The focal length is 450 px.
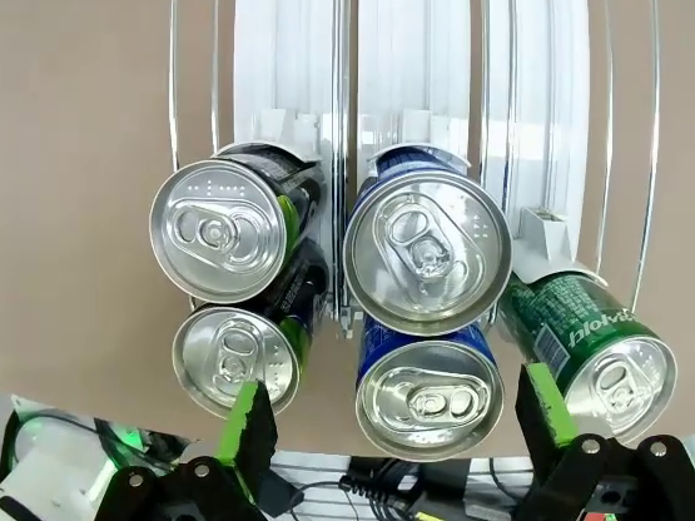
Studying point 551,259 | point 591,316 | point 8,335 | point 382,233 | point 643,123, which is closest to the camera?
point 382,233

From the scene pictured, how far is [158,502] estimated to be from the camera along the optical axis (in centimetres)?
9.2

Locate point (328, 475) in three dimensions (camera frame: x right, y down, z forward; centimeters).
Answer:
(-2.4, 26.7, 52.1)

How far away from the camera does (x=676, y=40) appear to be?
0.222m

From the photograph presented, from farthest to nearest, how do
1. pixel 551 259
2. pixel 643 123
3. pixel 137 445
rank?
pixel 137 445, pixel 643 123, pixel 551 259

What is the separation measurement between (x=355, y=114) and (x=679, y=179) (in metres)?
0.226

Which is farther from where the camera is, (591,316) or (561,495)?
(591,316)

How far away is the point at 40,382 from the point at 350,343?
0.295m

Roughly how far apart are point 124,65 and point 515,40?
247 mm

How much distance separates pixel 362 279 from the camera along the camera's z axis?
13.8cm

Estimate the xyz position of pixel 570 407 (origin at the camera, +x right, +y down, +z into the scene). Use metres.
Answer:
(0.080, 0.054, 0.145)

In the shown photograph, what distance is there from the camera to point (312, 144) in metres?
0.249

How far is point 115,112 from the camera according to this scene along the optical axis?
266 mm

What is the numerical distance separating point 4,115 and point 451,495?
1.993 feet

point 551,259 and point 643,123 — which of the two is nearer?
point 551,259

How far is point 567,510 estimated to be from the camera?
74 millimetres

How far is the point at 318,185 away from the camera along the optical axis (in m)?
0.236

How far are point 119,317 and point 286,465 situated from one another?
0.317 meters

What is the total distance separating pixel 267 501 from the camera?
52.6cm

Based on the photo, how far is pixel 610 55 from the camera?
231 mm

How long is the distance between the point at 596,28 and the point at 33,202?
416 millimetres

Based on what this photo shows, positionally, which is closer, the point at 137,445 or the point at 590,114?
the point at 590,114

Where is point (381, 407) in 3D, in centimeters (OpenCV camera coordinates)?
(1.1, 5.1, 15.0)
